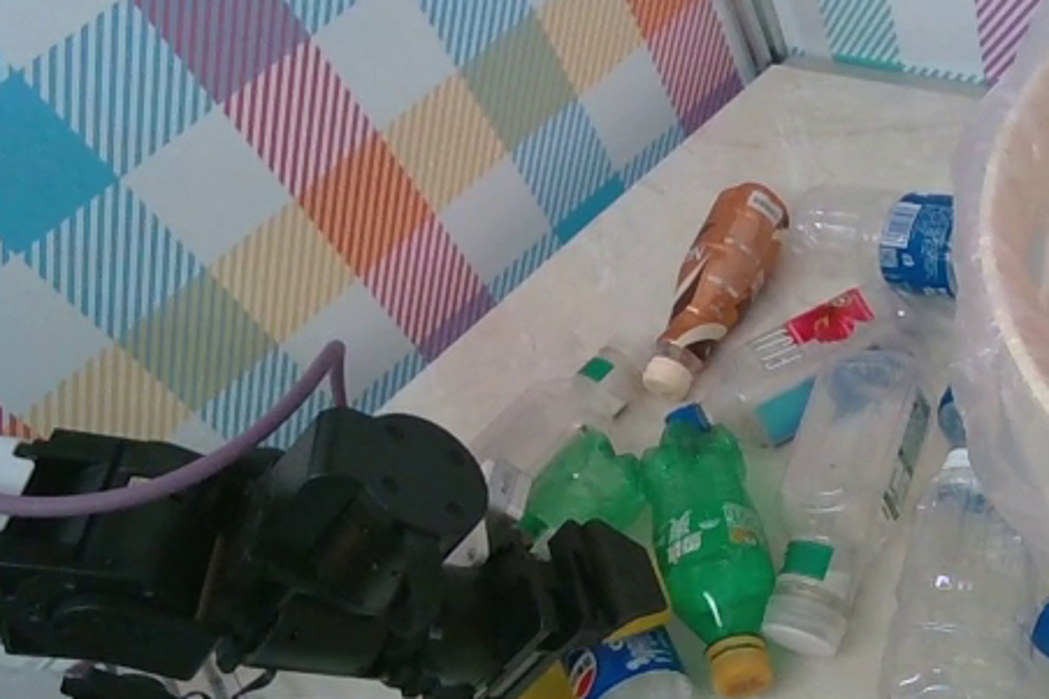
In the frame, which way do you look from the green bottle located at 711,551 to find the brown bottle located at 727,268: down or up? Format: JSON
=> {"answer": "up"}
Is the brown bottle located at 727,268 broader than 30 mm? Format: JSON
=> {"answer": true}
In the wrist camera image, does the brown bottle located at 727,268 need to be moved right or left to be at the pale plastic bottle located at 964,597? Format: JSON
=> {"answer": "right"}
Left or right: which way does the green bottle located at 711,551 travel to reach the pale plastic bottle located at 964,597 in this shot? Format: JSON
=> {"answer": "right"}
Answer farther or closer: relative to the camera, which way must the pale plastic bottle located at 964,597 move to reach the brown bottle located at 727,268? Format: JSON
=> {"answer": "farther"}
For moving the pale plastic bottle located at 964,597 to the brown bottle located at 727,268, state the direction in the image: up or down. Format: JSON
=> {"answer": "up"}
